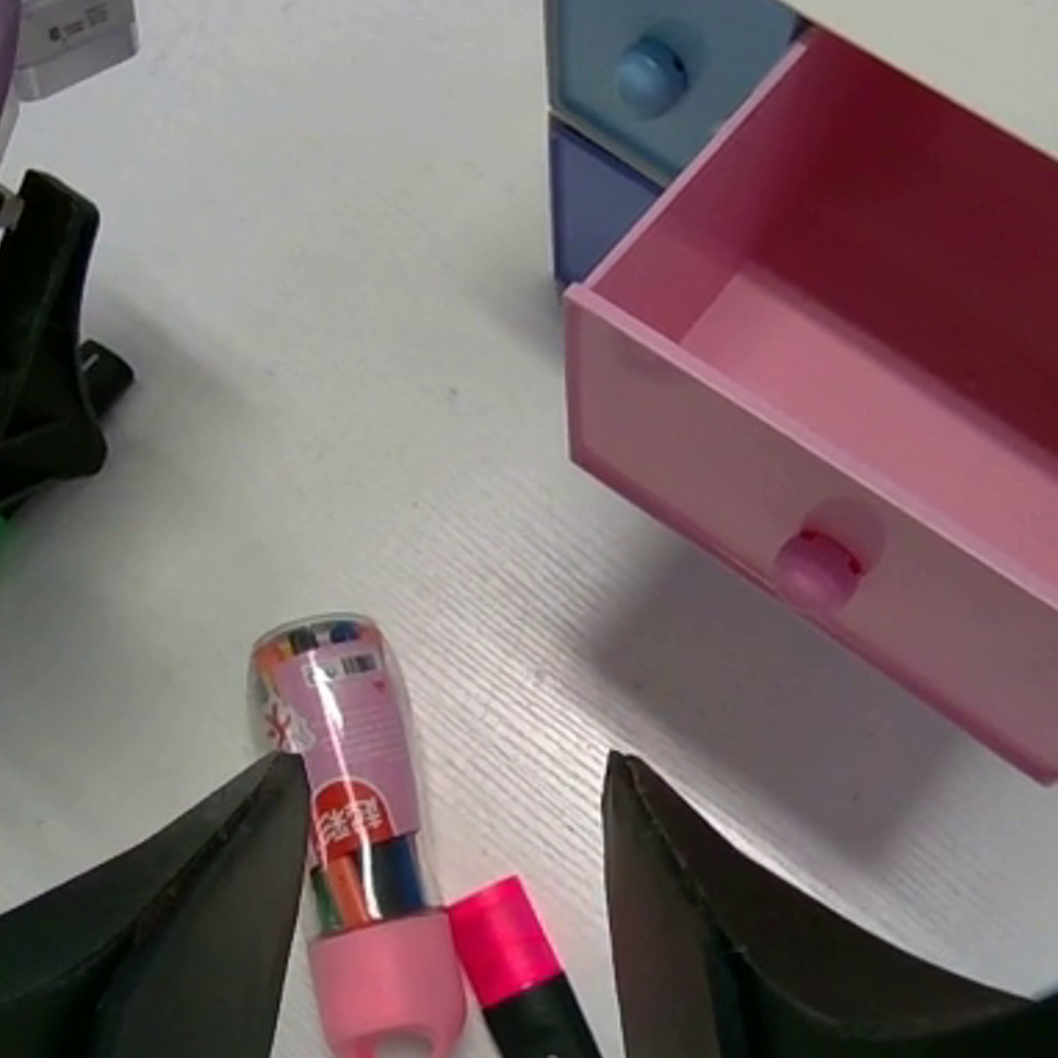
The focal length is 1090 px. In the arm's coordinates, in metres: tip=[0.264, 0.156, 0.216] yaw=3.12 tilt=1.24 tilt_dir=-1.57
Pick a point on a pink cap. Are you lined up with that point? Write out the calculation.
Pink cap: at (508, 959)
Where the gripper would land if it went straight down: (514, 927)
Offset right in the image ≈ -0.002 m
Offset up in the image ≈ -0.009 m
Image right, in the arm's axes = (cos(yaw), sin(yaw)) = (cos(3.12), sin(3.12)) = (-1.000, 0.022)
Image up, in the arm's axes = (-sin(yaw), cos(yaw)) = (-0.022, -1.000)
Move = offset right · image right + offset up · image up = -0.002 · (-1.000, 0.022) + (-0.009) · (-0.022, -1.000) = (0.002, 0.009) m
Goal = tip + move = (0.264, 0.156) + (0.002, 0.009) = (0.266, 0.165) m
Distance to move = √(0.002² + 0.009²) = 0.009 m
Lined up (within 0.02 m)? 0.009 < 0.02, so yes
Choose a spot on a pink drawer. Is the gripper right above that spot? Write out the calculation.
Pink drawer: at (1037, 450)
Where the gripper would land if it went straight down: (514, 927)
Offset right in the image ≈ 0.142 m
Offset up in the image ≈ 0.117 m
Image right, in the arm's axes = (cos(yaw), sin(yaw)) = (cos(3.12), sin(3.12)) = (-1.000, 0.022)
Image up, in the arm's axes = (-sin(yaw), cos(yaw)) = (-0.022, -1.000)
Move = offset right · image right + offset up · image up = 0.142 · (-1.000, 0.022) + 0.117 · (-0.022, -1.000) = (-0.145, -0.114) m
Goal = tip + move = (0.264, 0.156) + (-0.145, -0.114) = (0.119, 0.042) m
Distance to move = √((-0.145)² + (-0.114)²) = 0.184 m
Lined up (within 0.02 m)? 0.184 ≥ 0.02, so no
